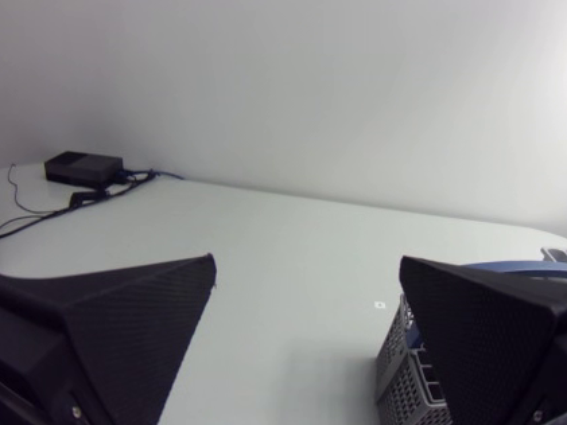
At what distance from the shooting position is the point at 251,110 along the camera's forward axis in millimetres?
728

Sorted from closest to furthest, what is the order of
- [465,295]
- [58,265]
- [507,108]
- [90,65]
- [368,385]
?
[465,295], [368,385], [58,265], [507,108], [90,65]

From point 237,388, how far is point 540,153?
3.186 feet

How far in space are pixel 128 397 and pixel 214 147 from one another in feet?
2.538

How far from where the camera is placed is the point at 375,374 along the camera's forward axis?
1.137ft

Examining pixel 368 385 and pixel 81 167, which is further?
pixel 81 167

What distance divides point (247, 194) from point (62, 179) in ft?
1.813

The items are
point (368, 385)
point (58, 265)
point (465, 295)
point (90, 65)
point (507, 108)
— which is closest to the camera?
point (465, 295)

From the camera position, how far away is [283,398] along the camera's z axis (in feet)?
1.022

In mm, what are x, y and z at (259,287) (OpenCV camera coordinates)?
(-41, 123, 489)

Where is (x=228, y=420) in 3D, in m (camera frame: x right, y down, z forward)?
(-0.065, 0.231, 0.278)

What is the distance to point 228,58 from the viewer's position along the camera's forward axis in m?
0.669

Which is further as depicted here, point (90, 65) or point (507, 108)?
point (90, 65)

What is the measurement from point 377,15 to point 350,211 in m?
0.493

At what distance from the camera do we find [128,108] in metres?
0.756

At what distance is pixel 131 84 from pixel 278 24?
0.436 metres

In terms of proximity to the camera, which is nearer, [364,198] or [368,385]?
[368,385]

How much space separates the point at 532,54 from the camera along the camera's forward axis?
0.536m

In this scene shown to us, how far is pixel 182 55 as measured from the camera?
67.5cm

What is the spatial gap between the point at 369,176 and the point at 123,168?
0.693 metres

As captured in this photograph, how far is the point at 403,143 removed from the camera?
0.717 metres

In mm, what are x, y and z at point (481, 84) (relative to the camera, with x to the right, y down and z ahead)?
(504, -323, 610)

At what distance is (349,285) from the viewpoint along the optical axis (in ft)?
1.670
